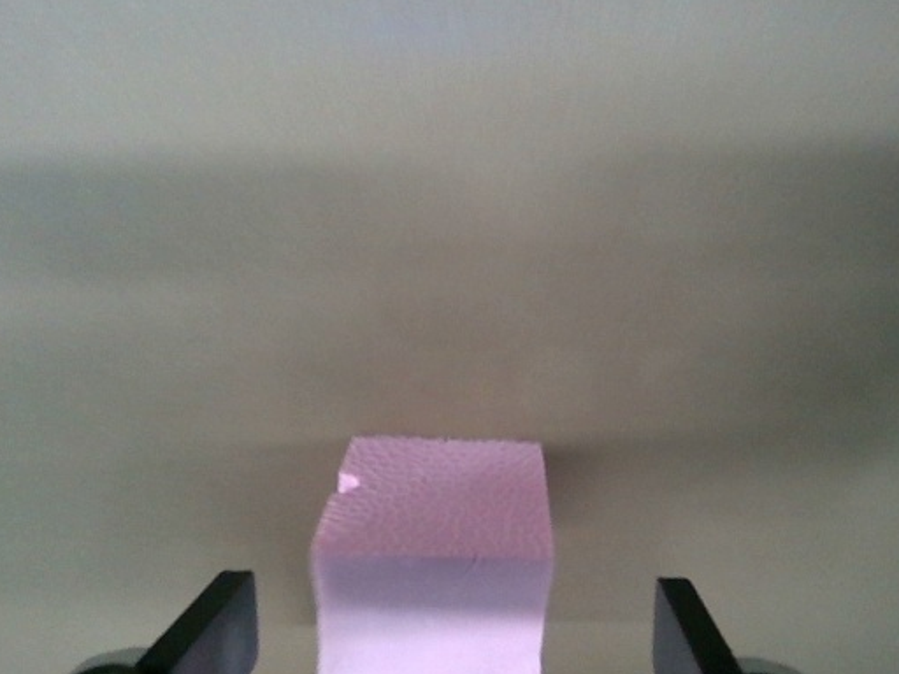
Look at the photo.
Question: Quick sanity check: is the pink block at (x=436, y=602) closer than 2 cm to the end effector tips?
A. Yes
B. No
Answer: A. Yes

